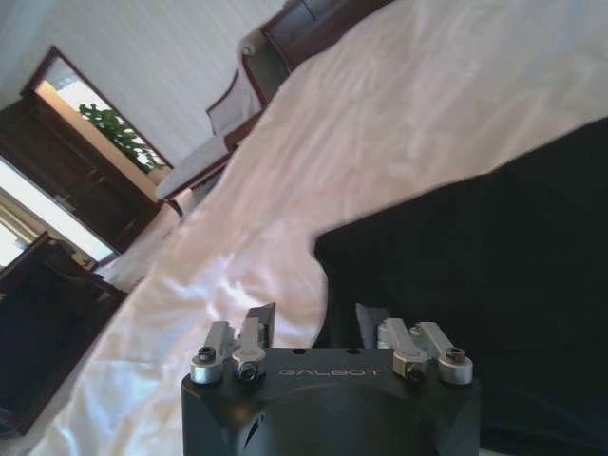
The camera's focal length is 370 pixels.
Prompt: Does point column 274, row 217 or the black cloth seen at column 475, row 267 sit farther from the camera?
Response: Point column 274, row 217

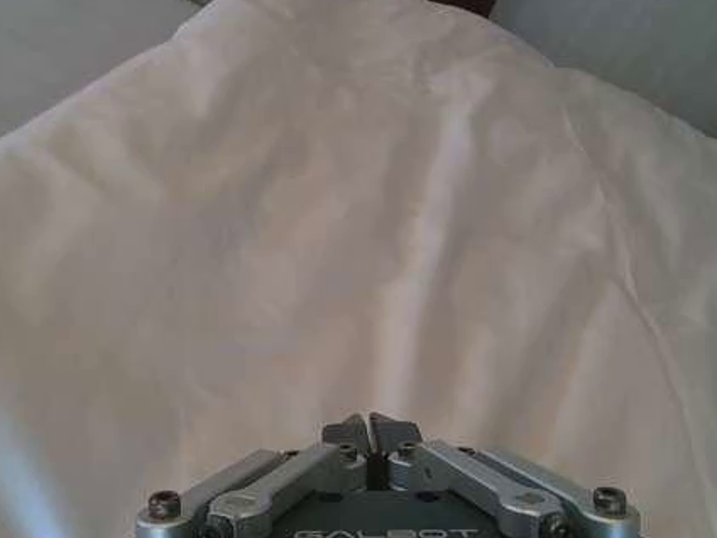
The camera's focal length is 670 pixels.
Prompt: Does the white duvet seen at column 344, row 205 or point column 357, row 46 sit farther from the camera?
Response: Point column 357, row 46

